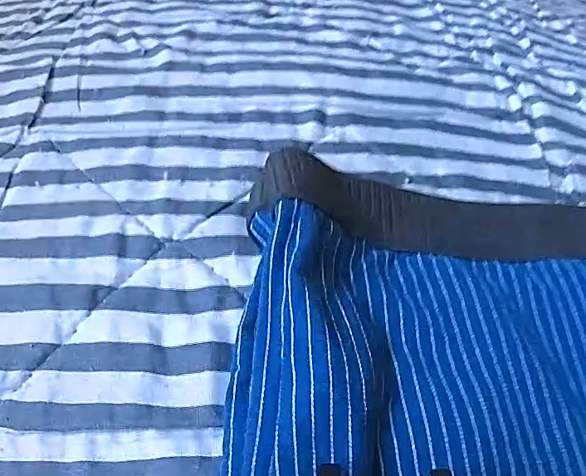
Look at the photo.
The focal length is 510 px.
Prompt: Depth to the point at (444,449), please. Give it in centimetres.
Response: about 12.8 centimeters

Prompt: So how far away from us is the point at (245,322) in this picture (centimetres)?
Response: about 15.6 centimeters

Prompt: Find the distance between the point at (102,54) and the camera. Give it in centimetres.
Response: about 27.5 centimeters

